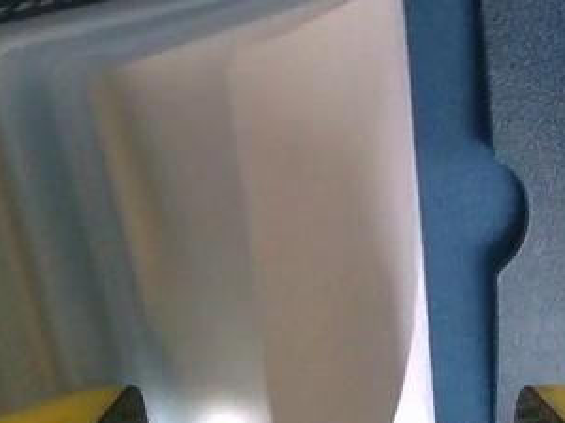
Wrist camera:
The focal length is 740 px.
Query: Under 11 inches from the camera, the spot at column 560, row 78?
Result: Yes
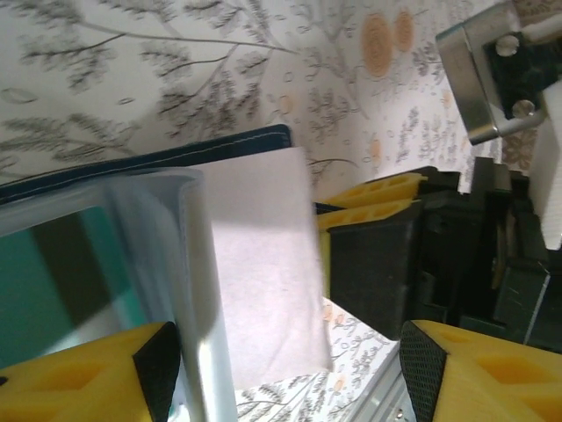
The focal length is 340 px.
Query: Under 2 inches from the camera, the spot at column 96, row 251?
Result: No
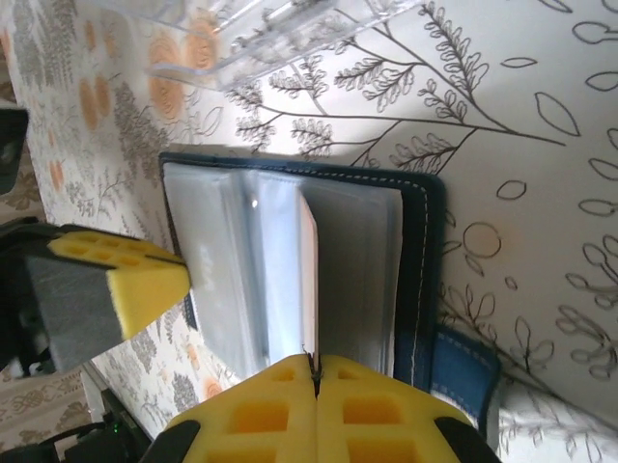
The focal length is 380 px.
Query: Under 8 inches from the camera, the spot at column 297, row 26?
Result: Yes
